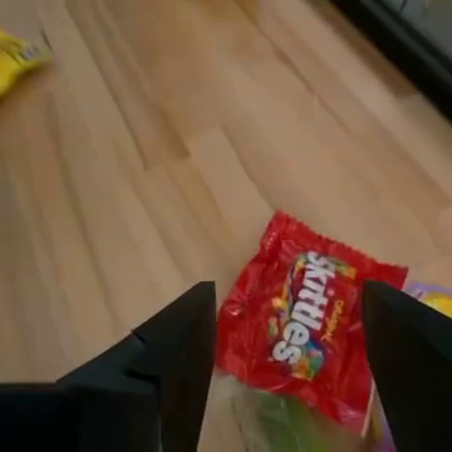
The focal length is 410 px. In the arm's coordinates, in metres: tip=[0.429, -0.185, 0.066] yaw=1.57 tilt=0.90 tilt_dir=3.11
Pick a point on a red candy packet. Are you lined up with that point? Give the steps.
Red candy packet: at (291, 340)
Where the gripper would land, going straight down: (261, 357)
Offset right in the picture ≈ 0.013 m
Offset up in the picture ≈ 0.006 m
Picture right, in the arm's axes = (cos(yaw), sin(yaw)) = (cos(1.57), sin(1.57)) = (0.001, 1.000)
Picture up, in the arm's axes = (-sin(yaw), cos(yaw)) = (-1.000, 0.001)
Move = offset right × picture right + offset up × picture up = 0.013 × (0.001, 1.000) + 0.006 × (-1.000, 0.001) = (-0.006, 0.013) m
Goal = tip + move = (0.429, -0.185) + (-0.006, 0.013) = (0.423, -0.172) m
Length of the move = √((-0.006)² + 0.013²) = 0.014 m
Lined up (within 0.02 m)? 0.014 < 0.02, so yes
